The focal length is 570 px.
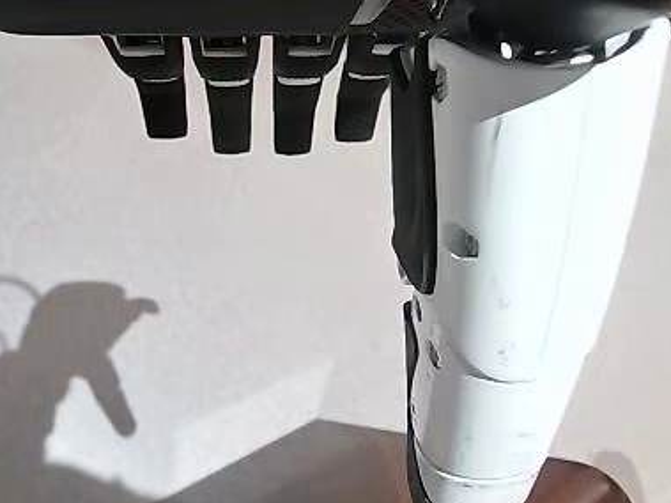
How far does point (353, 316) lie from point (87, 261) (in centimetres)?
34.1

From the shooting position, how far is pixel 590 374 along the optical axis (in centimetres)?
96.0

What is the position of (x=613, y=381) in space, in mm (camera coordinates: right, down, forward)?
(426, 197, 979)

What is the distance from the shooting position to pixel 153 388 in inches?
24.28

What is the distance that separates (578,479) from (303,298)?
15.22 inches

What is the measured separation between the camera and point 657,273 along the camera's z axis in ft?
3.70

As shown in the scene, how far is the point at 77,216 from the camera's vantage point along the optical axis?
0.62 metres

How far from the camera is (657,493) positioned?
952 mm

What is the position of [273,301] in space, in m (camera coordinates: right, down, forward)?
(-0.079, 0.061, 0.718)

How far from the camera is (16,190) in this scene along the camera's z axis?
0.60 metres

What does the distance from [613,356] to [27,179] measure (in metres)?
0.91

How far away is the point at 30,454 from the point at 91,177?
11.70 inches

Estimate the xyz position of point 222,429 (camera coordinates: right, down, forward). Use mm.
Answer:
(-126, 193, 643)

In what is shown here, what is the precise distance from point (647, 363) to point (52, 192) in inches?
37.65

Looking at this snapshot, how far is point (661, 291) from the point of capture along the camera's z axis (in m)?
1.12

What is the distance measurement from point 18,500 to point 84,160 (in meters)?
0.36

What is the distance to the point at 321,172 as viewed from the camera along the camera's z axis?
0.81 meters

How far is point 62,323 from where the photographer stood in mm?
588
